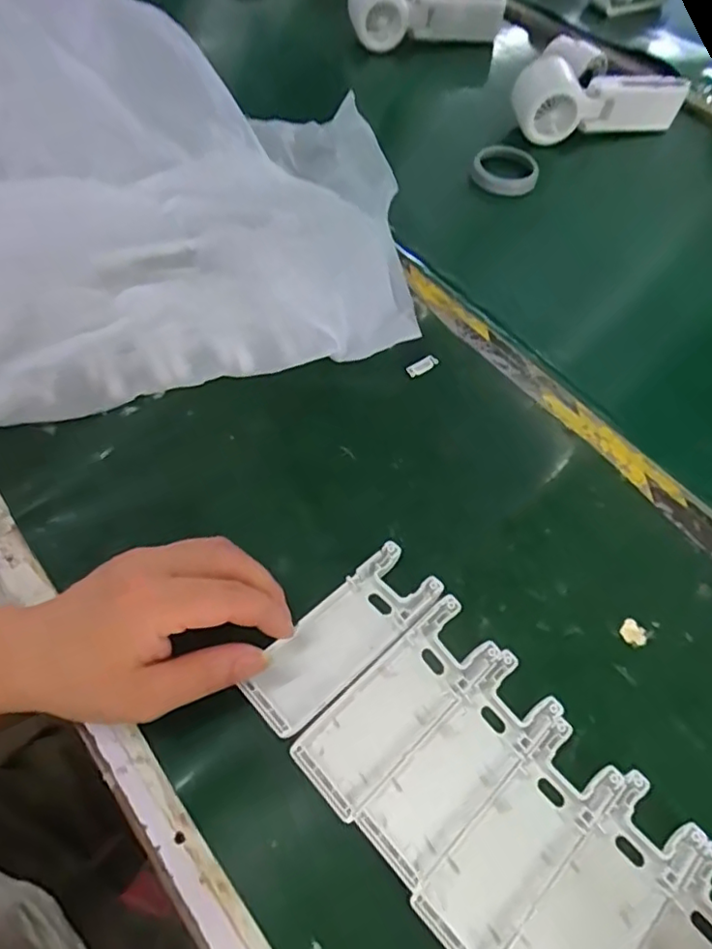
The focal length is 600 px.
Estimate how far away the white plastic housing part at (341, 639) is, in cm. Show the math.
Endpoints: (273, 731), (433, 577)
True span ≈ 10.8 cm
Span in the image = √((433 - 273)² + (731 - 577)²) = 222 px
Distance = focal length · true span / span in the image = 600 · 10.8 / 222 = 29.2 cm
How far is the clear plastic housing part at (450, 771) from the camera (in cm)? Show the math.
Endpoints: (512, 657), (362, 831)
True span ≈ 10.5 cm
Span in the image = √((512 - 362)² + (831 - 657)²) = 230 px
Distance = focal length · true span / span in the image = 600 · 10.5 / 230 = 27.4 cm
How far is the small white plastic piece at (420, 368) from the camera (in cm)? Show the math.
Endpoints: (408, 375), (438, 359)
True span ≈ 2.2 cm
Span in the image = √((438 - 408)² + (375 - 359)²) = 34 px
Distance = focal length · true span / span in the image = 600 · 2.2 / 34 = 38.8 cm
